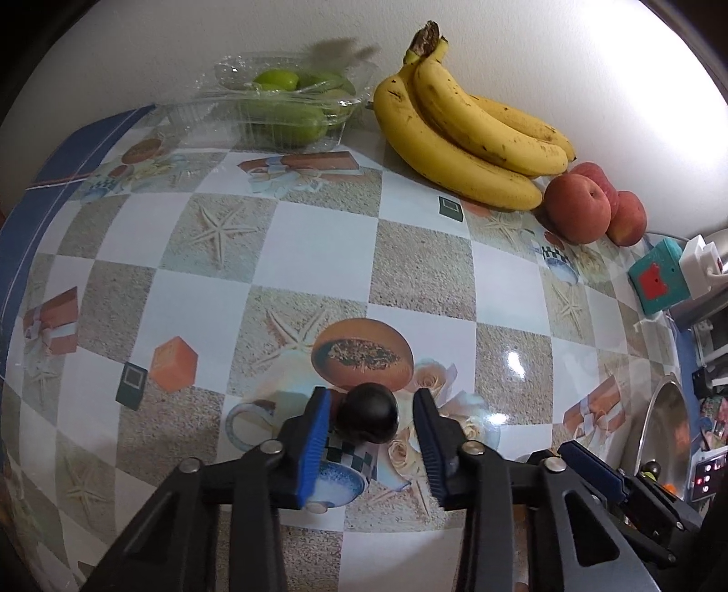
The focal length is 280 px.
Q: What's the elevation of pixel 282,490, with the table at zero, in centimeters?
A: 6.0
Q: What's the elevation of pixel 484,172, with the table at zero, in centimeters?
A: 2.5
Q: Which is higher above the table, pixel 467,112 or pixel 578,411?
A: pixel 467,112
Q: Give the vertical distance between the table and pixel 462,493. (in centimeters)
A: 6.9
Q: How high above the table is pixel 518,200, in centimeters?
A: 1.6
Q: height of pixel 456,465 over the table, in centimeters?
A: 6.2
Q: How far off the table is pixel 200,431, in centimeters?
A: 0.0
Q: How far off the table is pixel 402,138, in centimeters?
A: 2.5
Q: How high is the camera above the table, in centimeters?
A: 13.8
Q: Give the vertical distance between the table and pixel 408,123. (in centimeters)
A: 3.5
